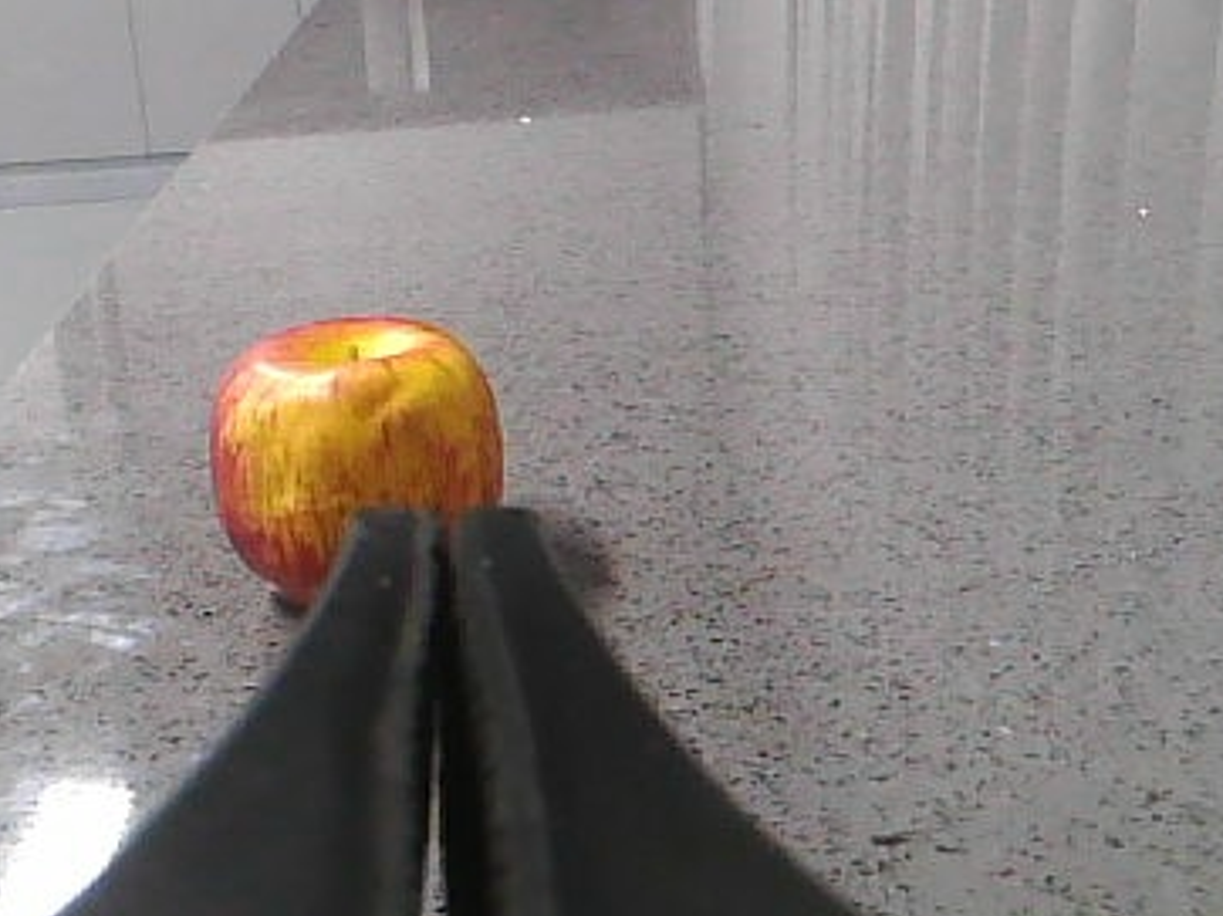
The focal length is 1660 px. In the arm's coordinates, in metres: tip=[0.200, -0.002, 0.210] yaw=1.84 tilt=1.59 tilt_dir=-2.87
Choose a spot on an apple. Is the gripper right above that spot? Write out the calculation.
Apple: pixel (353, 447)
Where the gripper would land: below the picture
Error right in the picture ≈ -0.026 m
Error up in the picture ≈ 0.239 m
Picture right, in the arm's axes = (cos(yaw), sin(yaw)) = (cos(1.84), sin(1.84)) = (-0.266, 0.964)
Picture up, in the arm's axes = (-sin(yaw), cos(yaw)) = (-0.964, -0.266)
Move = error right × picture right + error up × picture up = -0.026 × (-0.266, 0.964) + 0.239 × (-0.964, -0.266) = (-0.223, -0.089) m
New position = tip + move = (0.200, -0.002) + (-0.223, -0.089) = (-0.023, -0.091) m
Distance to move = √((-0.223)² + (-0.089)²) = 0.240 m
Lined up (within 0.02 m)? 0.240 ≥ 0.02, so no
